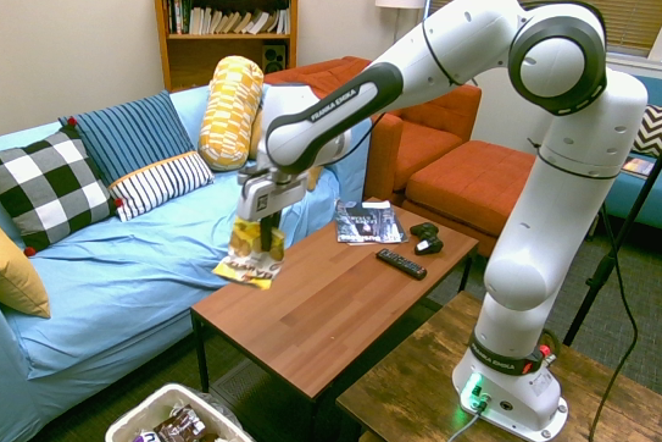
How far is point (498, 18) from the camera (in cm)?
63.0
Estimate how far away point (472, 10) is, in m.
0.634
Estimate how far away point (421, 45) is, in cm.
67.6
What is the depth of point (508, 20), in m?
0.639
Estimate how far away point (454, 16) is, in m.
0.647
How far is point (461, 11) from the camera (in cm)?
64.2
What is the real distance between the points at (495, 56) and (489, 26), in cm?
5.2
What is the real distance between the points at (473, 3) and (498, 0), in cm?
3.1
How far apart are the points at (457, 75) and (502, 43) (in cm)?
6.7
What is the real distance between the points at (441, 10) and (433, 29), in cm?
2.8
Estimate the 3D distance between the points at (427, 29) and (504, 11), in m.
0.097
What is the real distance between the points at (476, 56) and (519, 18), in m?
0.067
